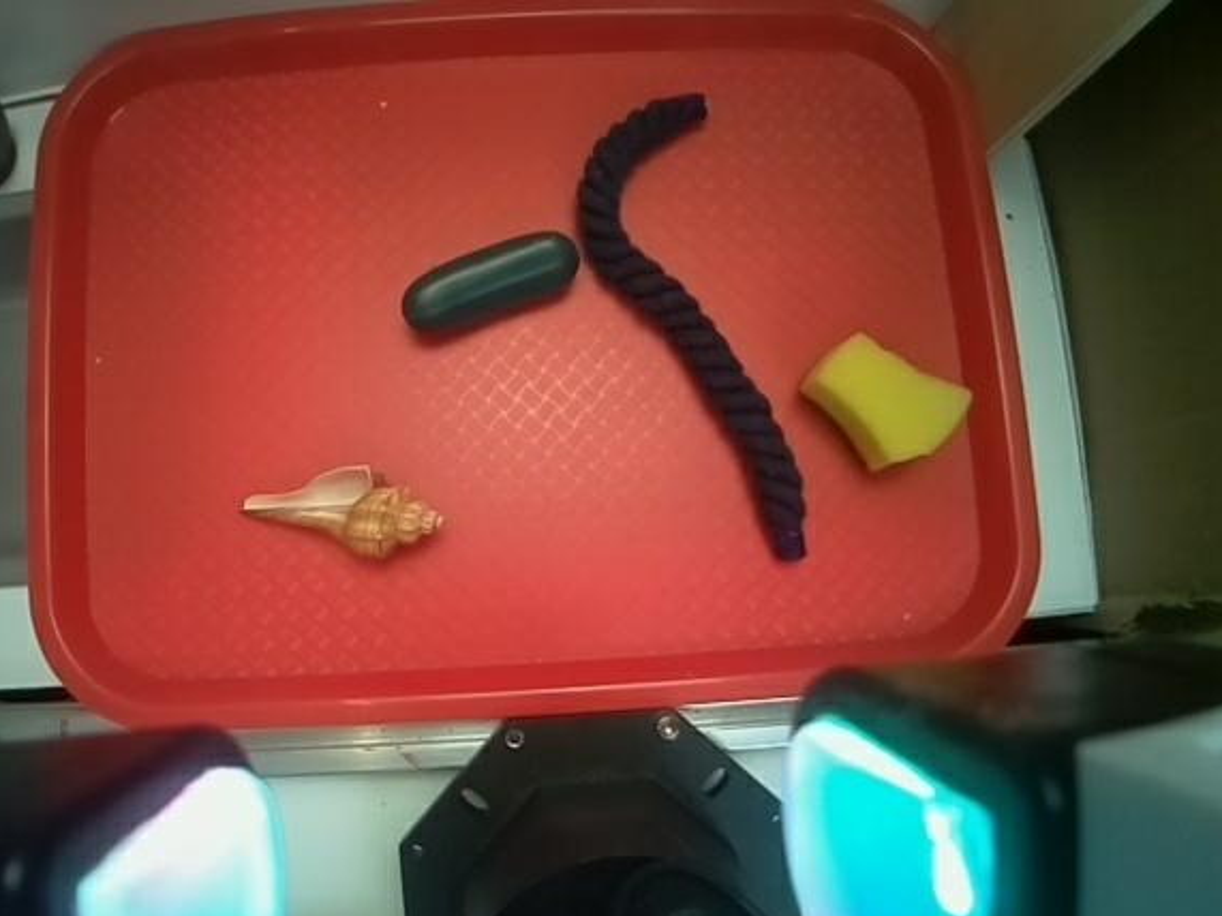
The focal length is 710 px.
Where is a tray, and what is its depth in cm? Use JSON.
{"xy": [212, 257], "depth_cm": 30.2}
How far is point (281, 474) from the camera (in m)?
0.30
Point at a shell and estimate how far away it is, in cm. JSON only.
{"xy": [360, 514], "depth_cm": 28.5}
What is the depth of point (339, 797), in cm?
29.4
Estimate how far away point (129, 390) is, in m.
0.30
